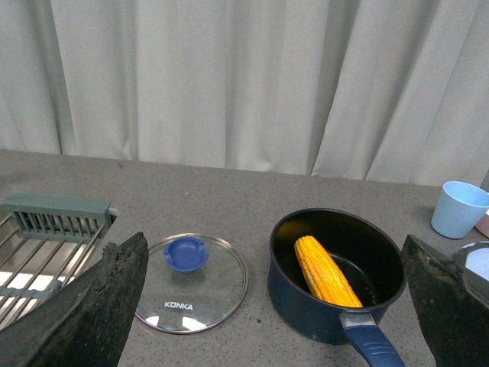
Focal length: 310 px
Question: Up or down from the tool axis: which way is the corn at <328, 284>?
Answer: Down

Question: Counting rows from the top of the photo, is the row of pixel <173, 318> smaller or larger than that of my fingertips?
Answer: Larger

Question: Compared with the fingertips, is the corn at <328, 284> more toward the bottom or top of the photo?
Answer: Bottom

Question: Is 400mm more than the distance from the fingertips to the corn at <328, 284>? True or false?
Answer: True

